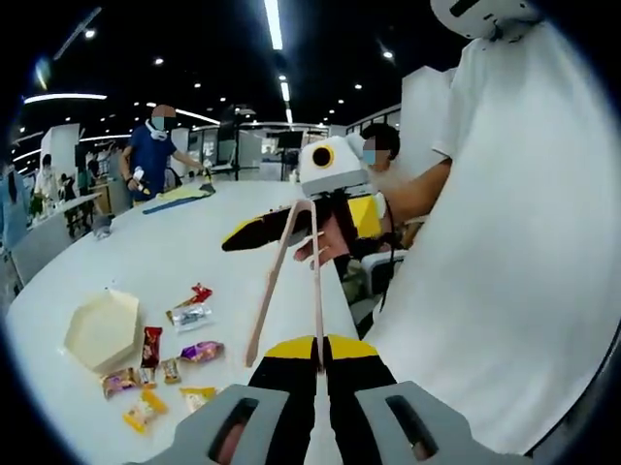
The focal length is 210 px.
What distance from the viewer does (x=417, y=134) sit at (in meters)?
2.275

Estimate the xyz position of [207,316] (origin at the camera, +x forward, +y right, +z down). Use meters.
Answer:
(0.324, -0.201, 0.142)

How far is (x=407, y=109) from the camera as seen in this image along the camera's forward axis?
8.001 feet

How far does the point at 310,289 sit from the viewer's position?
0.445 metres

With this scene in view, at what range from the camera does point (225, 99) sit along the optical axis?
410.8cm

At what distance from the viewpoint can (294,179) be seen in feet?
6.094

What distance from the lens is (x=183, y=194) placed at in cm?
118.1

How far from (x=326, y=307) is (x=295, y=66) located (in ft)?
13.525

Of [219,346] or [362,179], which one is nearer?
[362,179]

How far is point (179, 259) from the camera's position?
0.489 meters

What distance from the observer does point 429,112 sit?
1963 millimetres

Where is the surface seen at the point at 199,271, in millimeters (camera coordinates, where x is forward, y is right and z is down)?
(453, -291, 80)

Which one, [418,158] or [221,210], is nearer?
[221,210]

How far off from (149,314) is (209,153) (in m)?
6.017

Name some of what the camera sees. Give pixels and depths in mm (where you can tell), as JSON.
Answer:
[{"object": "white table", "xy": [194, 242], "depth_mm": 592}, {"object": "beige hexagonal container", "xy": [102, 330]}, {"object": "blue mat", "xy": [170, 205], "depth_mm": 959}, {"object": "white shirt", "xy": [524, 242]}]

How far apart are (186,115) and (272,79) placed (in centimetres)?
282.8

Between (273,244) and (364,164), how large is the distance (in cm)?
46.0

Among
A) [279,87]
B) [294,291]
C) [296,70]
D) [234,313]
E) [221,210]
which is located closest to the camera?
[234,313]
